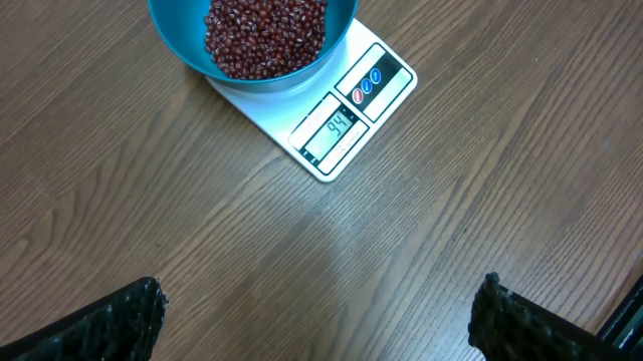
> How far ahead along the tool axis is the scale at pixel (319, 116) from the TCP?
0.252 meters
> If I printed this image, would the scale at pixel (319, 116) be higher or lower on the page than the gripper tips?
higher
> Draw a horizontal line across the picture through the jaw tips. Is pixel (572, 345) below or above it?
below
